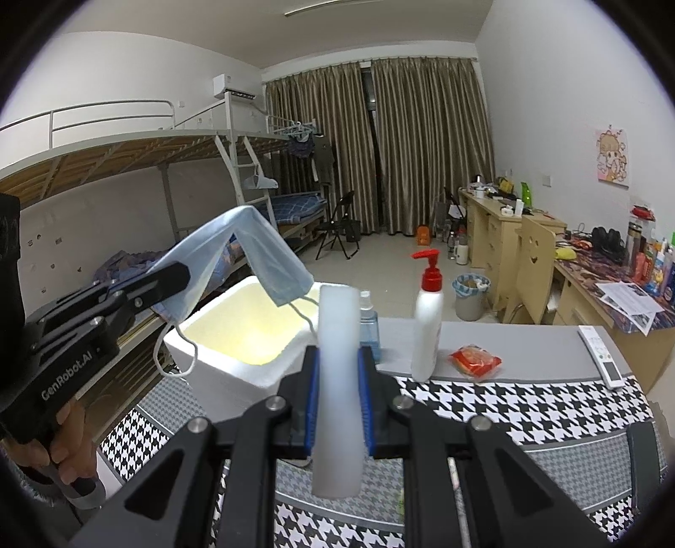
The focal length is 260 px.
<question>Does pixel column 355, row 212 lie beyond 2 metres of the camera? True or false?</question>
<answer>true</answer>
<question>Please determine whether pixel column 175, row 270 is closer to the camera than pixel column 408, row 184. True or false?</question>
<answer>true</answer>
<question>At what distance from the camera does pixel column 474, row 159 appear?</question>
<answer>2.92 metres</answer>
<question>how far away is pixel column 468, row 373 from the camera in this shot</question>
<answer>0.35 metres</answer>
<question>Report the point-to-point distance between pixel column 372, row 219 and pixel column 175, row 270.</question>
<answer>3.82 metres</answer>
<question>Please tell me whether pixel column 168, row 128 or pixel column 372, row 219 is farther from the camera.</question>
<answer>pixel column 372, row 219</answer>
